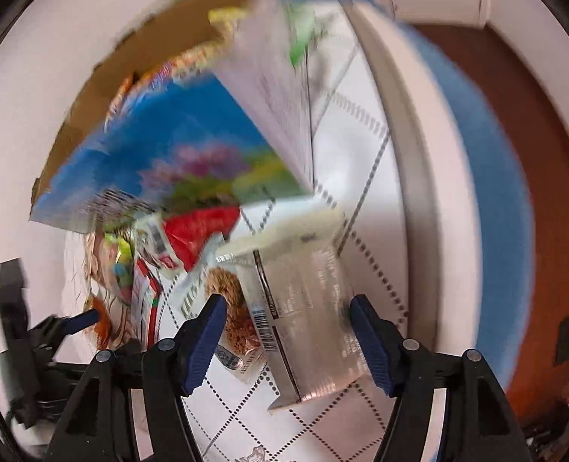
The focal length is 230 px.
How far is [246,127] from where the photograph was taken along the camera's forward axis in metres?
0.08

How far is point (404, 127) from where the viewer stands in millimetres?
123

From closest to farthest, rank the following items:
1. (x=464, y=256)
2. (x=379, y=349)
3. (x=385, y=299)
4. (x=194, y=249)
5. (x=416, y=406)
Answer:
(x=416, y=406) → (x=379, y=349) → (x=464, y=256) → (x=385, y=299) → (x=194, y=249)

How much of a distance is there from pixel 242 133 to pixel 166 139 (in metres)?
0.03

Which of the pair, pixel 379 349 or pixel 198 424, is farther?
pixel 198 424

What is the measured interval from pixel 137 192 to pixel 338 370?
16.6 cm

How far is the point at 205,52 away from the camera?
0.19 m

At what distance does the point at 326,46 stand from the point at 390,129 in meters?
0.12

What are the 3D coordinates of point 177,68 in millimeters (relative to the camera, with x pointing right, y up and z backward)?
(-123, 188, -194)

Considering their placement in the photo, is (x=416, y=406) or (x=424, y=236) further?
(x=424, y=236)

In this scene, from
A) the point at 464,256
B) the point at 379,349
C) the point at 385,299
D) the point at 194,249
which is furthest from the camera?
the point at 194,249

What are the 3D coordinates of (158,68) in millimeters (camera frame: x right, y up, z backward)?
(-178, 233, -229)

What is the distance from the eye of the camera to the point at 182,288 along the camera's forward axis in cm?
17.9

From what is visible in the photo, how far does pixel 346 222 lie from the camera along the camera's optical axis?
13.7 centimetres

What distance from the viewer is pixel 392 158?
0.13 m

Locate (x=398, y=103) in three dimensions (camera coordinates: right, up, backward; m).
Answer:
(0.077, 0.087, -0.125)

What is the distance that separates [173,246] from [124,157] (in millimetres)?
95

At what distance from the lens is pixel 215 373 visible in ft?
0.54

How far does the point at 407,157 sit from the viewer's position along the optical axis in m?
0.12

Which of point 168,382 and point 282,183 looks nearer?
point 168,382

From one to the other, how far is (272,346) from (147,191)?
0.12 metres

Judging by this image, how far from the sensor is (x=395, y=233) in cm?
12.3

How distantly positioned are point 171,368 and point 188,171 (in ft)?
0.31
